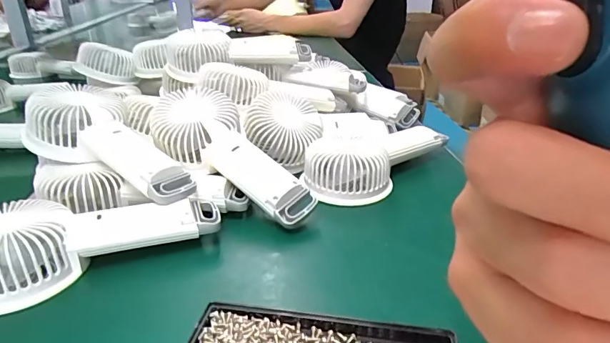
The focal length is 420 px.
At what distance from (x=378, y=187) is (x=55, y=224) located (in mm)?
260

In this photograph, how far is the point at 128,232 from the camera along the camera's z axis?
0.30 meters

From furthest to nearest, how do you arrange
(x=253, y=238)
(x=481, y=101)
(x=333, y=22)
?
(x=481, y=101) > (x=333, y=22) > (x=253, y=238)

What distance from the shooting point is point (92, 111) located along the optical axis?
0.36 meters

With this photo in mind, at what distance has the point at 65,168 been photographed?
35.2cm

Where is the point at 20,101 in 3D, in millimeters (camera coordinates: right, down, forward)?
(-426, -104, 628)

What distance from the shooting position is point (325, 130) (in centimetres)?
43.4

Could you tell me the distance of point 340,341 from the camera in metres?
0.23

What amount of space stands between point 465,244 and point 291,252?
7.98 inches

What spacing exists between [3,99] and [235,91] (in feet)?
1.31

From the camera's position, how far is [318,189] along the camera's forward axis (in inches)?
15.27

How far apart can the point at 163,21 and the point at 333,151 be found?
1140 mm

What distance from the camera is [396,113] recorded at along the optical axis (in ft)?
1.78

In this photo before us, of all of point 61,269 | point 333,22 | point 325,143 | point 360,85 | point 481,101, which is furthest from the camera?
point 481,101

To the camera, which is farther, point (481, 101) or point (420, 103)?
point (481, 101)

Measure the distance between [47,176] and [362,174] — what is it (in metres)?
0.27

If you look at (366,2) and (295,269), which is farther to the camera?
(366,2)

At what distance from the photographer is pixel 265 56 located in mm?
521

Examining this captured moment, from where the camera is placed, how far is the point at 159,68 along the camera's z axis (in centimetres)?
56.0

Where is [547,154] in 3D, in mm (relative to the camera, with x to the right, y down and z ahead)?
(52, -4, 89)

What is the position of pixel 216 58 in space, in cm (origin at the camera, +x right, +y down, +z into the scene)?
(-10.7, -13.5, 50.2)

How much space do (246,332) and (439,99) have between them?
2664mm

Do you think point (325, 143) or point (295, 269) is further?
point (325, 143)
